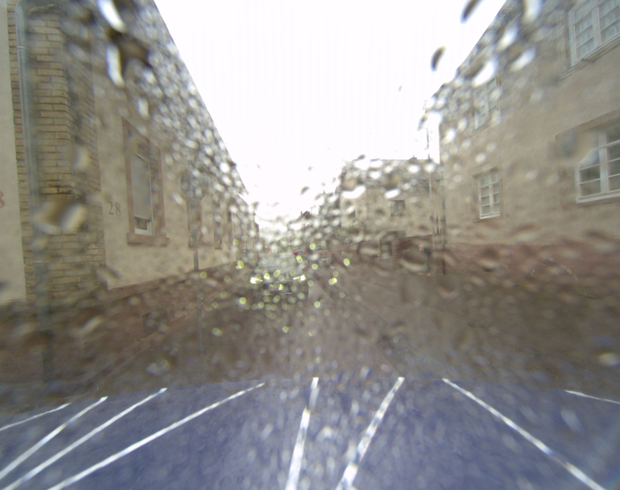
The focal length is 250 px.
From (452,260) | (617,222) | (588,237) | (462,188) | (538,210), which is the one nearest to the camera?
(617,222)

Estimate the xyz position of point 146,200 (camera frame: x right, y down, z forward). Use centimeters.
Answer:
(-329, -89, 524)

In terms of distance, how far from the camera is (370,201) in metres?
20.6

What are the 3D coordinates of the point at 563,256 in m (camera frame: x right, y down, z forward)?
(5.76, 0.27, 5.59)

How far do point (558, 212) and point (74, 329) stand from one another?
9.10 m

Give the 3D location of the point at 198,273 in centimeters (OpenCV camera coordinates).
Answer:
(-329, 86, 760)

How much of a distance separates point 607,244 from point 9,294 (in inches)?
372

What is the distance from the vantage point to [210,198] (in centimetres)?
958

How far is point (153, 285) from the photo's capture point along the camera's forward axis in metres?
4.97

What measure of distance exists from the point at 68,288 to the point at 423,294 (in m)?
7.84

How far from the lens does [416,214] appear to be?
69.3 feet

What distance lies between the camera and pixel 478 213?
8.35m

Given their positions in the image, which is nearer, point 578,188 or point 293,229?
point 578,188

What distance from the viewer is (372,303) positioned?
7.20 m

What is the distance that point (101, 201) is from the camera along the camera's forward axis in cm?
372

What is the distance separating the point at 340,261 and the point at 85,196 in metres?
20.9

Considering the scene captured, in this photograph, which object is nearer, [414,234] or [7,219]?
[7,219]

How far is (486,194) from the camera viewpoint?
822cm

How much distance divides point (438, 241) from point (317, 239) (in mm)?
36412

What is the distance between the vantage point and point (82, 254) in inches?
127

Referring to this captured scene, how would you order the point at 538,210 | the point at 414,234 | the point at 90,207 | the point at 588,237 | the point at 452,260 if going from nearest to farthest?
1. the point at 90,207
2. the point at 588,237
3. the point at 538,210
4. the point at 452,260
5. the point at 414,234

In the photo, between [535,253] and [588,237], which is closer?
[588,237]

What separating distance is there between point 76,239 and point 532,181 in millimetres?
9160
